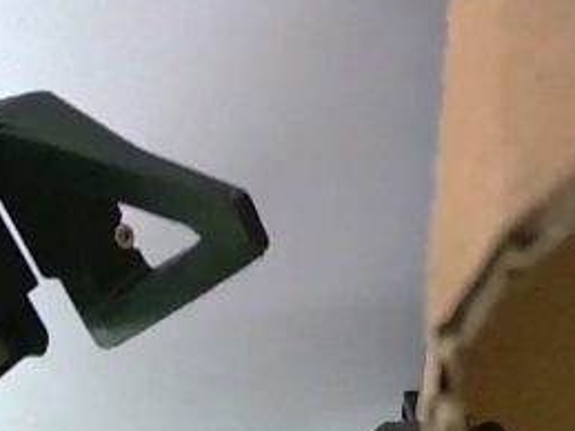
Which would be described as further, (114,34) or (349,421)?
(349,421)

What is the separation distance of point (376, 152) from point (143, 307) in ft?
1.553

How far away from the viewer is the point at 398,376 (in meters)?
0.720

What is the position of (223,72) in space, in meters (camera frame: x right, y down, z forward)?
(-0.046, -0.107, 0.652)

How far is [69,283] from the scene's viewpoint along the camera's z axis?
22.6 cm

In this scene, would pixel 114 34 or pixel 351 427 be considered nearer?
pixel 114 34

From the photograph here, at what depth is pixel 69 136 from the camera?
20.4cm

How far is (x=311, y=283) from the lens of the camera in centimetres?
69.5

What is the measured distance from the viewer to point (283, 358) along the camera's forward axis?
0.710 m

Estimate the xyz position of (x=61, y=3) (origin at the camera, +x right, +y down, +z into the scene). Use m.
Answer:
(-0.158, -0.151, 0.634)

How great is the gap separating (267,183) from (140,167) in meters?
0.484

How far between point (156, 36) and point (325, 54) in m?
0.123

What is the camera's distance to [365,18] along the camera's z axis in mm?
647

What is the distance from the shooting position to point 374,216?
685mm

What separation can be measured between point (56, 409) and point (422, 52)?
1.288 feet

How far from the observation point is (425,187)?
2.235 ft

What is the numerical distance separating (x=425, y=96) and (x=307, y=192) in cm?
11.7

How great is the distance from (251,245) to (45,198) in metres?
0.059

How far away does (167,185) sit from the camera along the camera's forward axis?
18.7 cm

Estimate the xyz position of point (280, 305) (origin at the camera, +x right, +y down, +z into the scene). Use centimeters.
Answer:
(-0.3, 7.0, 69.8)
